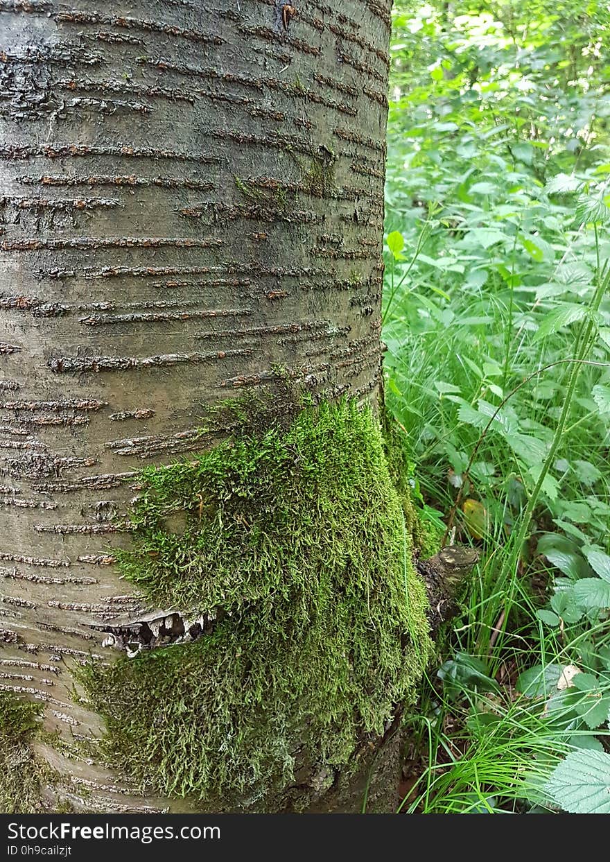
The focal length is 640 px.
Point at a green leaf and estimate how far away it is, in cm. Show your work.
Position in the image: (560, 319)
Edges: (534, 339), (582, 305)
Size in the image = √((582 - 534)² + (339 - 305)²) = 59 px
True size ≈ 6.0 cm
Depth = focal length · true size / size in the image = 640 · 6.0 / 59 = 65.1 cm
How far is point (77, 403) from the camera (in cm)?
45.2
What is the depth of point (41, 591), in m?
0.491
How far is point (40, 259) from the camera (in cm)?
43.0
